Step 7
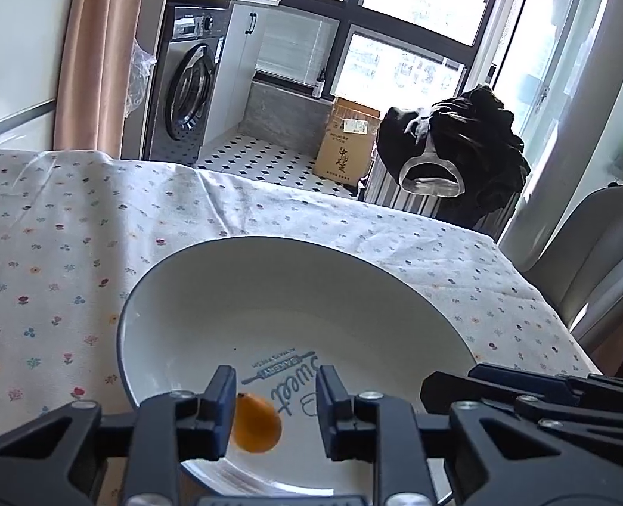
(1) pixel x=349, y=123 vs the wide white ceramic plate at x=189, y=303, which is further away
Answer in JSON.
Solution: {"value": "pixel x=349, y=123"}
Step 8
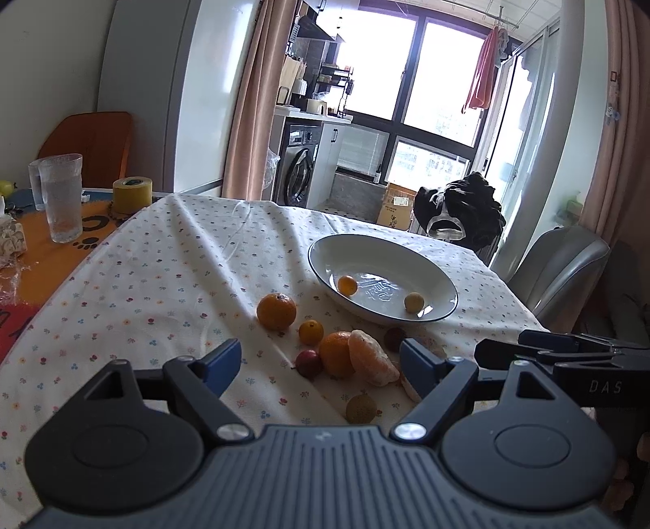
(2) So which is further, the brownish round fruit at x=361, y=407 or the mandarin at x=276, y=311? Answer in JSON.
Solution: {"value": "mandarin"}
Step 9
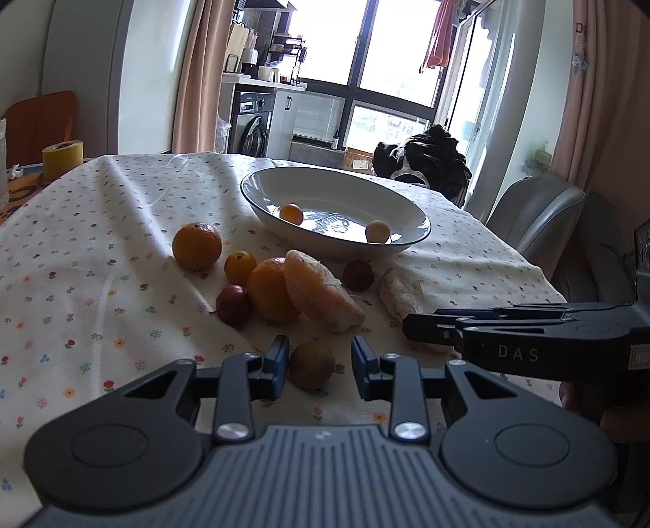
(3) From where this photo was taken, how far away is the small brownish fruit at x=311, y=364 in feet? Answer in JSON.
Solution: {"value_ft": 0.5}
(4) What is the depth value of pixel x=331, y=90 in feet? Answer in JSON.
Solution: {"value_ft": 8.2}
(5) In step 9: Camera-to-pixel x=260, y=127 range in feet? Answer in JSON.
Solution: {"value_ft": 6.0}
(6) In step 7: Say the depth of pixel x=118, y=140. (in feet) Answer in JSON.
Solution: {"value_ft": 4.0}
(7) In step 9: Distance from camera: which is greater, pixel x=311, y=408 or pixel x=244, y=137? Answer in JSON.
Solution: {"value": "pixel x=244, y=137"}
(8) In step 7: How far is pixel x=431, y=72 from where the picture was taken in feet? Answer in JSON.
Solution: {"value_ft": 8.3}
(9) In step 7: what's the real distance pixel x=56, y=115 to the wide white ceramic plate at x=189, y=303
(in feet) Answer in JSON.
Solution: {"value_ft": 3.3}
